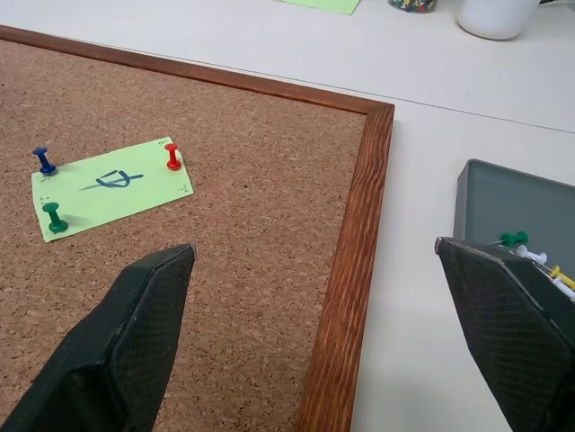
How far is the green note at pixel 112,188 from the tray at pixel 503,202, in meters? 0.229
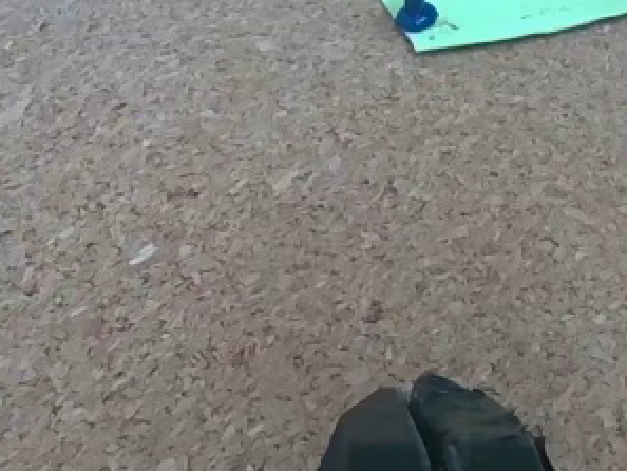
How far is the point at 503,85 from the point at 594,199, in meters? 0.031
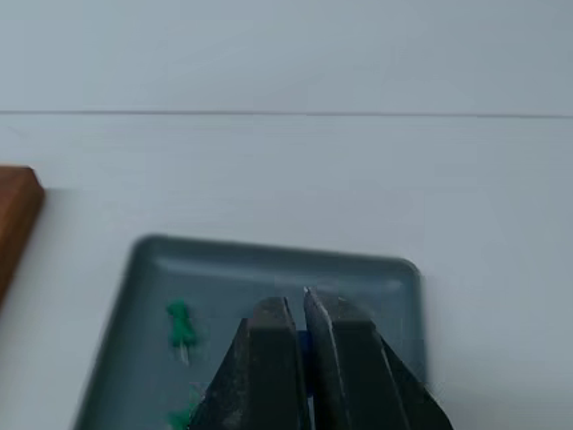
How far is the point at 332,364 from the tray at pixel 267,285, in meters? 0.116
